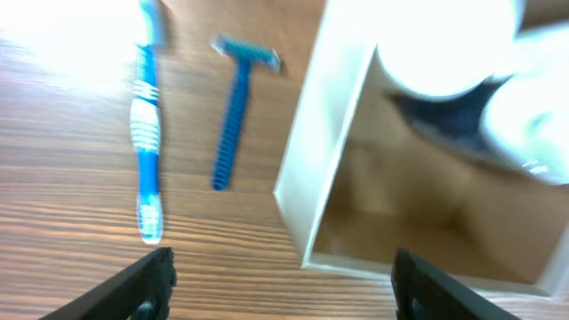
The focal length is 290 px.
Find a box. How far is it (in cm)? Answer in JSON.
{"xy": [378, 192], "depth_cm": 26.5}
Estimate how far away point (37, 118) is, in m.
0.206
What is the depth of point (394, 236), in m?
0.226
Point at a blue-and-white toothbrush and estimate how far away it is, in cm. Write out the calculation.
Location: (145, 111)
Edges: (130, 122), (159, 122)
Span in pixels = 159 - 130 = 29 px
Actual span ≈ 2.2 cm
Distance from the camera = focal length * actual span / span in pixels = 290 * 2.2 / 29 = 22.0 cm
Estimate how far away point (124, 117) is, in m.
0.215
